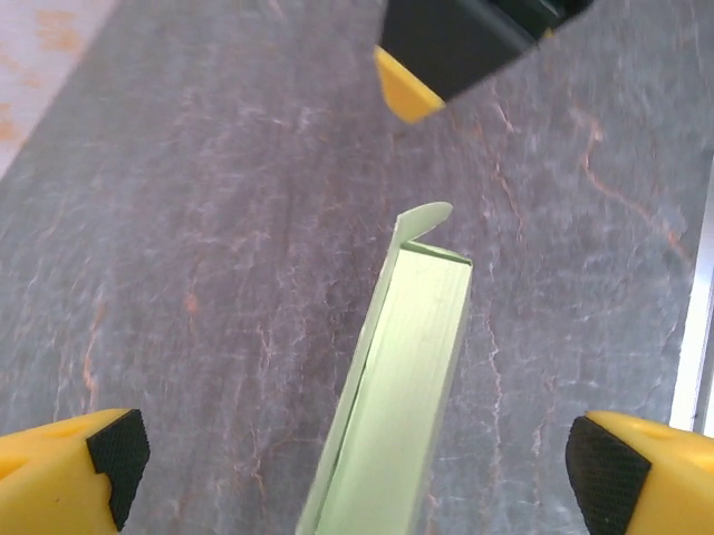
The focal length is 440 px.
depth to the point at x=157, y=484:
33.2 cm
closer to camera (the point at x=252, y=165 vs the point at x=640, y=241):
The point at x=640, y=241
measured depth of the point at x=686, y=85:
33.2 cm
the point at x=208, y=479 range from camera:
32.3 cm
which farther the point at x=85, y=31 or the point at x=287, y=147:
The point at x=85, y=31
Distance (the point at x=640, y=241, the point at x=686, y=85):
13.7 cm
